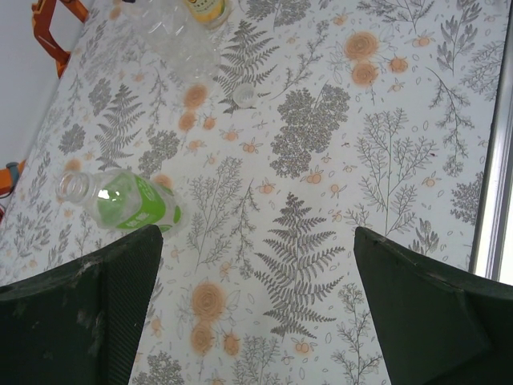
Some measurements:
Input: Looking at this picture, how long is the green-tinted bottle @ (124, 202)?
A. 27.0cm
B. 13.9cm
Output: B. 13.9cm
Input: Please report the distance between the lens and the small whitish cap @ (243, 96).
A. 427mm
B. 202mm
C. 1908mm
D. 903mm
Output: A. 427mm
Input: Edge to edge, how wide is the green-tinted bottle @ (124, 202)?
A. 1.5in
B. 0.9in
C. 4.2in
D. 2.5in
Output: D. 2.5in
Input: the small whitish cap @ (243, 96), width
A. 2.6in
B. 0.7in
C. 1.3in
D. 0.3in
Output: C. 1.3in
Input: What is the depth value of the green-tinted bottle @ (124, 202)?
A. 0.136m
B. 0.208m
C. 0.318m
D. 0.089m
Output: C. 0.318m
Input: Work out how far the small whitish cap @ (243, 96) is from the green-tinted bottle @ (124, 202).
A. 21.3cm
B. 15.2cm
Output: A. 21.3cm
